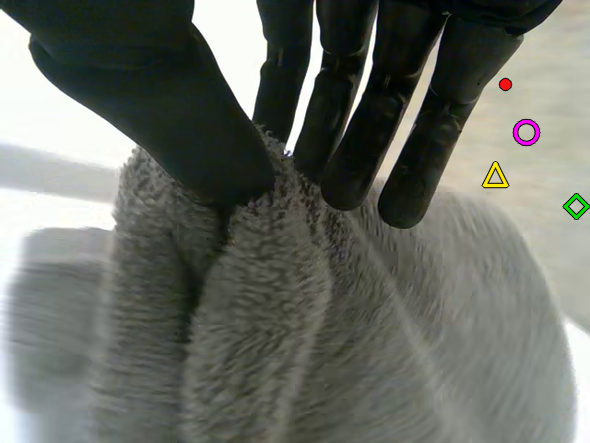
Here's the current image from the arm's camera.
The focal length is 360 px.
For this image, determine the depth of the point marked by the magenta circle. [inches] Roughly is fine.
The distance between the lens and the point marked by the magenta circle is 23 inches.
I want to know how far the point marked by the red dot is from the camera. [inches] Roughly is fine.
The point marked by the red dot sits 25 inches from the camera.
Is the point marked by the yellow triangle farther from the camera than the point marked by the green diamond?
Yes
